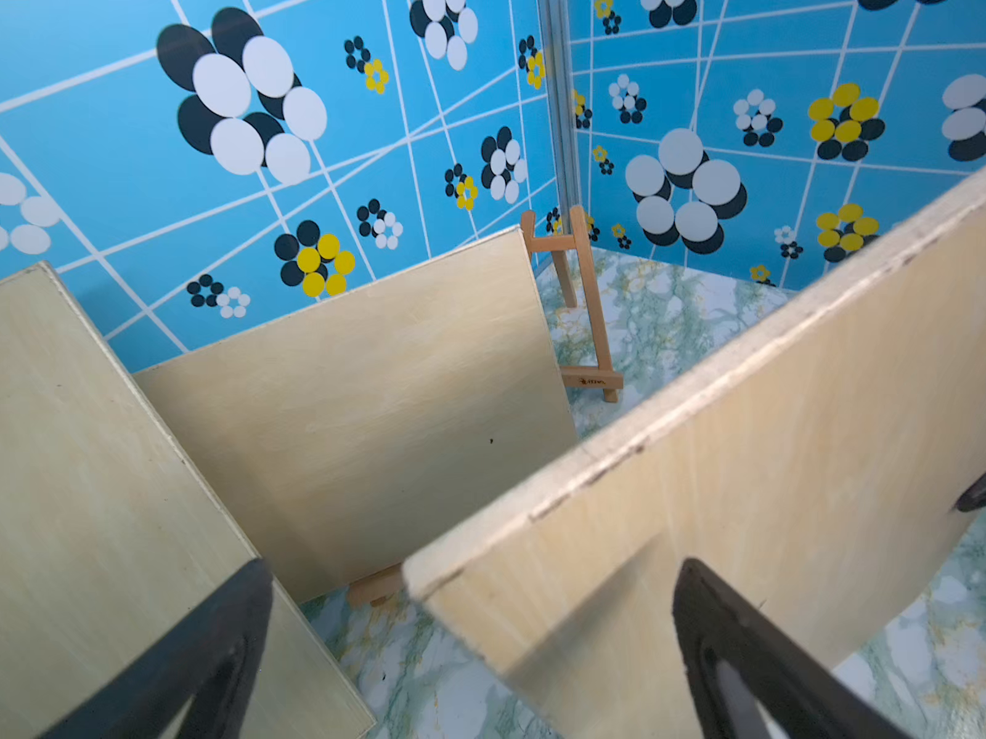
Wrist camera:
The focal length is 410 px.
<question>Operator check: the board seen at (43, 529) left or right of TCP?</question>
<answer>Should be left.</answer>
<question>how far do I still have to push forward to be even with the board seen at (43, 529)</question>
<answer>Approx. 15.6 cm.</answer>
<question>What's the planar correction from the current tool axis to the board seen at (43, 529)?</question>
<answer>Move 31.4 cm left and 16.6 cm down.</answer>
